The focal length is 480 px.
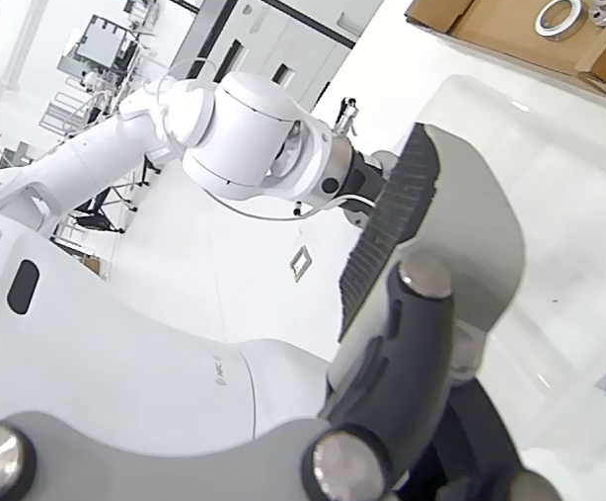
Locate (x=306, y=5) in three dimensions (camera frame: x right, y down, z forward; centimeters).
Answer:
(1.4, -54.5, 102.7)

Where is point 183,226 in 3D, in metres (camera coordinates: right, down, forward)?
(-1.032, -0.162, 3.966)

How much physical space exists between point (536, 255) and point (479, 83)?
0.782 ft

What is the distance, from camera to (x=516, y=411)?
1.576 ft

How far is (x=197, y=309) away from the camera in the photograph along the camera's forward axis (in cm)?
323.9

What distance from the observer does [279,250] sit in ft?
8.81

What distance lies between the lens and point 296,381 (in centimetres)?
56.1

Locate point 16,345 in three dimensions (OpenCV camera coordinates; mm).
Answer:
(-234, 83, 367)

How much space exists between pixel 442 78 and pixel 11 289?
1.989 ft

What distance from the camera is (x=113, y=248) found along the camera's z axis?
494.8 centimetres

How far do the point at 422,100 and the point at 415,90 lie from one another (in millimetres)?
30

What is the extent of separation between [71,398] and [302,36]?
3.033 ft

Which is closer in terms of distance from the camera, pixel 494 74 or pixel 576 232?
pixel 576 232

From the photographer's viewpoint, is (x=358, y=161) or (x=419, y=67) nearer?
(x=358, y=161)

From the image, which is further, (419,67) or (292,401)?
(419,67)

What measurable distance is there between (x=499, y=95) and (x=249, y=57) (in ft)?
2.02

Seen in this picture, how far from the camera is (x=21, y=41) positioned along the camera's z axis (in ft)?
15.82

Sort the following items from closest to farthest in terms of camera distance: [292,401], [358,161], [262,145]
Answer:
[262,145] < [358,161] < [292,401]

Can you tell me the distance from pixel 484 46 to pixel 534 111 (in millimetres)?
96

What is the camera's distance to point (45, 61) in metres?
5.00

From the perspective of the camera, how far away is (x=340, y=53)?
1113 millimetres

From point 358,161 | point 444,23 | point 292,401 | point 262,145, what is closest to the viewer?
point 262,145

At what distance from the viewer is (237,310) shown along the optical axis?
2888 millimetres
